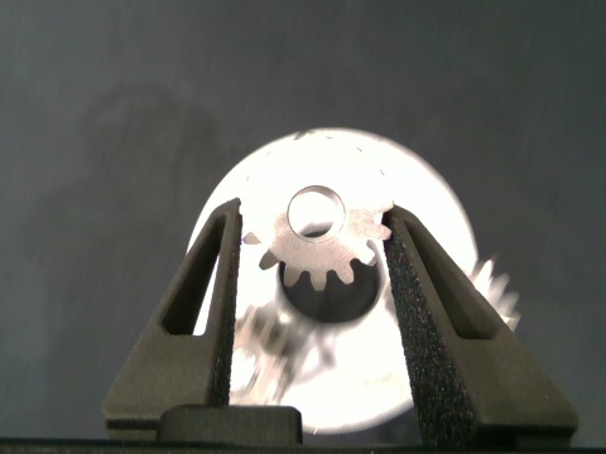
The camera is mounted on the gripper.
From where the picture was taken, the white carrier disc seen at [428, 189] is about 0.195 m away.
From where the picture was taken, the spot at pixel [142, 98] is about 0.208 m away.
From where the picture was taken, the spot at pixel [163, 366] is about 0.070 m away.
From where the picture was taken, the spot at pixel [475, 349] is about 0.078 m away.
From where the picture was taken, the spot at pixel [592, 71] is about 0.219 m away.
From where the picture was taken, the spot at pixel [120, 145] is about 0.206 m away.
